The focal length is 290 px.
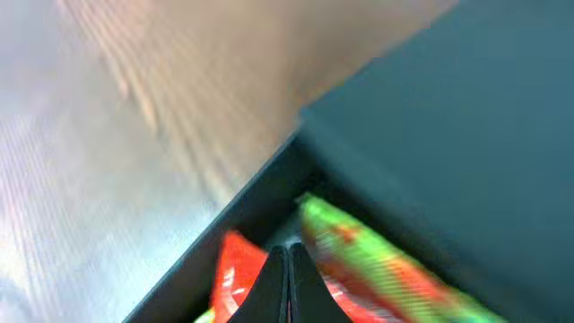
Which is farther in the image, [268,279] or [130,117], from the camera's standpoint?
[130,117]

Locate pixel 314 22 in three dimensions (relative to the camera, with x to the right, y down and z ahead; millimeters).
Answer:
(24, -108, 229)

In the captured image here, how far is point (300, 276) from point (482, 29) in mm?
169

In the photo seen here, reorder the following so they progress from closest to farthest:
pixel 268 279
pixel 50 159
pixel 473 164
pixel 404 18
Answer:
pixel 268 279, pixel 473 164, pixel 404 18, pixel 50 159

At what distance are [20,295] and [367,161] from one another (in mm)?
334

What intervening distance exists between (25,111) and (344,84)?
1.265ft

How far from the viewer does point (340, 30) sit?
0.718ft

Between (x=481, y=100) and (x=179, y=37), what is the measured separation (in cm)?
25.5

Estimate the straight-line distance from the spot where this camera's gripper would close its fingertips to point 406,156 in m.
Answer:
0.062

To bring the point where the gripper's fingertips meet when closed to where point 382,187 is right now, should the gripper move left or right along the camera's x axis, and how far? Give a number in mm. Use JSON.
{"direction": "right", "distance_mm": 36}

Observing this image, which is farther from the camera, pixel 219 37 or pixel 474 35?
pixel 219 37

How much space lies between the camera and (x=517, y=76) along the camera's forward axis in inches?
5.36

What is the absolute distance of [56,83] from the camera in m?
0.327

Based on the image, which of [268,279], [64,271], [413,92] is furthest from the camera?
[64,271]

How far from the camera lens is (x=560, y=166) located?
0.109m

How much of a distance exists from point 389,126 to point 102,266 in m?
0.250

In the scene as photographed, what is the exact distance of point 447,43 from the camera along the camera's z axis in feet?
0.493

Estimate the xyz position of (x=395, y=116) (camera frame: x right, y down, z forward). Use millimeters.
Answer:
(47, -19, 123)

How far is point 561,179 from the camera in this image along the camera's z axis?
10.6 centimetres

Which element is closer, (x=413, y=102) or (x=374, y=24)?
(x=413, y=102)

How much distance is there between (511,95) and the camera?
0.425ft

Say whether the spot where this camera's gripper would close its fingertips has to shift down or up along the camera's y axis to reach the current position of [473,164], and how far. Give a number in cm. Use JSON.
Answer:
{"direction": "up", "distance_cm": 3.3}

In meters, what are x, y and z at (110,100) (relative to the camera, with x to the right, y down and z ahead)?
(-0.173, -0.060, 0.288)

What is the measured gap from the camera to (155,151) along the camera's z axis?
0.251 meters

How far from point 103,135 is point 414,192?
0.283 m

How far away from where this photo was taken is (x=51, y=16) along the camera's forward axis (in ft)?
1.207

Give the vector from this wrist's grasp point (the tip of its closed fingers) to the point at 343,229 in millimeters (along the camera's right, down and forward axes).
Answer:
(31, 1, 56)
